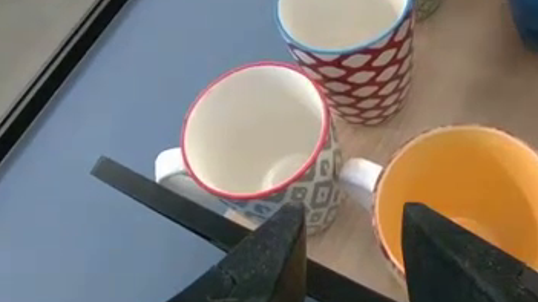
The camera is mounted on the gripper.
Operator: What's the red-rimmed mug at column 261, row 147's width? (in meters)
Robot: about 0.090 meters
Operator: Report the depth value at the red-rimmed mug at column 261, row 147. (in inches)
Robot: about 13.1 inches
